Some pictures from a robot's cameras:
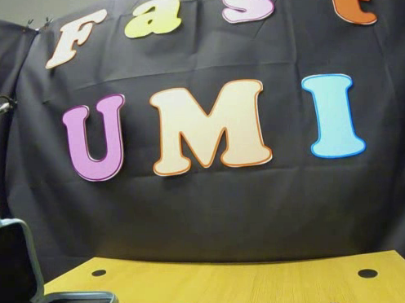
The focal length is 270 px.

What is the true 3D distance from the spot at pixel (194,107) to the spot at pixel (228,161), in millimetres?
Estimated: 242 mm.
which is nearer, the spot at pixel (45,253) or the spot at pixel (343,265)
The spot at pixel (343,265) is the nearer one.
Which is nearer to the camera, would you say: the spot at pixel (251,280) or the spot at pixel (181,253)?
Pretty sure it's the spot at pixel (251,280).
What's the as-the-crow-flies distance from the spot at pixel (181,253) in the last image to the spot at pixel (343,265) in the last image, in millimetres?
520 mm
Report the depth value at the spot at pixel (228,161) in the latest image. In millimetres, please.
799 mm.
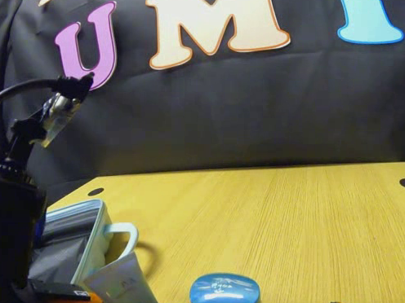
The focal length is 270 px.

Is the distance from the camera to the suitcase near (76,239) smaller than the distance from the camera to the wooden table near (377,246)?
no
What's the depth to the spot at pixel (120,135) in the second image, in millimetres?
Maybe 810 mm.
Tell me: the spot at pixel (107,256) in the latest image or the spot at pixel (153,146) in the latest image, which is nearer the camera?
That would be the spot at pixel (107,256) in the latest image.
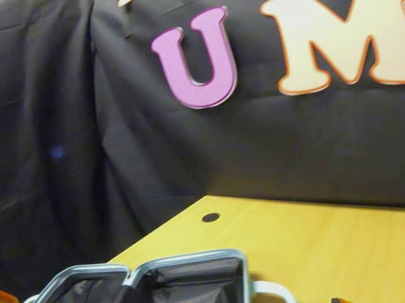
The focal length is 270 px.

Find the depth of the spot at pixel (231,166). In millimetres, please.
Estimated at 781 mm.
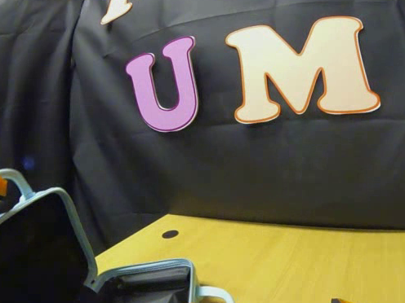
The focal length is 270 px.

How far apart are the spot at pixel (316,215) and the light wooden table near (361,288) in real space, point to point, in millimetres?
Approximately 291 mm.
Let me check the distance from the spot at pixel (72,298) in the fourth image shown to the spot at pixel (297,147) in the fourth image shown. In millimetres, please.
About 636 mm, straight-line.
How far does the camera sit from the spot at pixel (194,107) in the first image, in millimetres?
The camera is 869 mm from the spot at pixel (194,107) in the first image.
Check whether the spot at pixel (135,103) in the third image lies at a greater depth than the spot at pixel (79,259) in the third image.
no
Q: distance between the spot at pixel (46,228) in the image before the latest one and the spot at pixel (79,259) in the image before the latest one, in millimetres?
They're about 252 mm apart.
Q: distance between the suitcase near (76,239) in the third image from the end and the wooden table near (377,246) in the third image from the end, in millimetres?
It's about 541 mm.
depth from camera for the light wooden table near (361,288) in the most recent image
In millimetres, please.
Approximately 356 mm.
